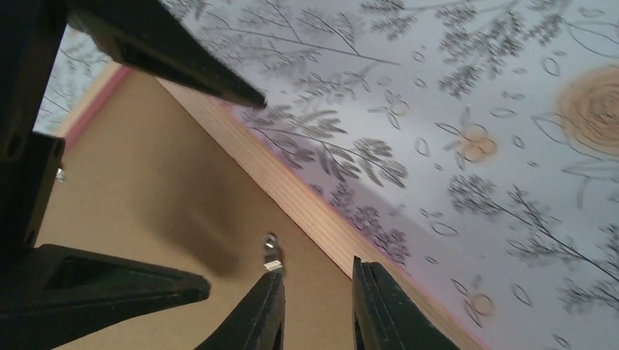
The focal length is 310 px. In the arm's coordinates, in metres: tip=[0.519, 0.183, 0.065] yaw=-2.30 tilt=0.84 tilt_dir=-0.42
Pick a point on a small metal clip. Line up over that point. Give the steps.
Small metal clip: pixel (274, 262)
Spot straight below the gripper: (352, 289)
Error right in the image ≈ -0.036 m
Error up in the image ≈ 0.012 m
Image right, in the arm's axes = (cos(yaw), sin(yaw)) = (cos(-2.30), sin(-2.30)) = (-0.666, -0.746)
Image up, in the arm's axes = (-sin(yaw), cos(yaw)) = (0.746, -0.666)
Move = error right × image right + error up × image up = -0.036 × (-0.666, -0.746) + 0.012 × (0.746, -0.666) = (0.033, 0.019) m
Target = tip + move = (0.519, 0.183) + (0.033, 0.019) = (0.552, 0.202) m
Distance to move = √(0.033² + 0.019²) = 0.038 m
Already lined up (within 0.02 m)? 0.038 ≥ 0.02, so no
